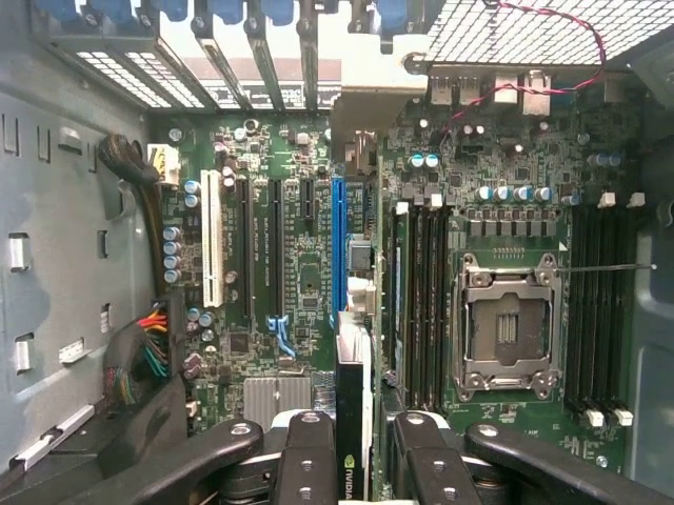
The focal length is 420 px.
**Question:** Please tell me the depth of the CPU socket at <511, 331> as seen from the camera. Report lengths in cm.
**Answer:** I'd estimate 28.4 cm.

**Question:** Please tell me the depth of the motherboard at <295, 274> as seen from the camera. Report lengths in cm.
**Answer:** I'd estimate 27.6 cm.

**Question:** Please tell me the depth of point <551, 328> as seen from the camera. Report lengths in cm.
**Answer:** I'd estimate 28.3 cm.

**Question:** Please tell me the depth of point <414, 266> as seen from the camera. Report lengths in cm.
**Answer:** I'd estimate 27.5 cm.

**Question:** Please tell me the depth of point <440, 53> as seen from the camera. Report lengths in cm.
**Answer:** I'd estimate 22.2 cm.

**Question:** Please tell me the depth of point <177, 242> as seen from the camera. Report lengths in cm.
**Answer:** I'd estimate 26.9 cm.

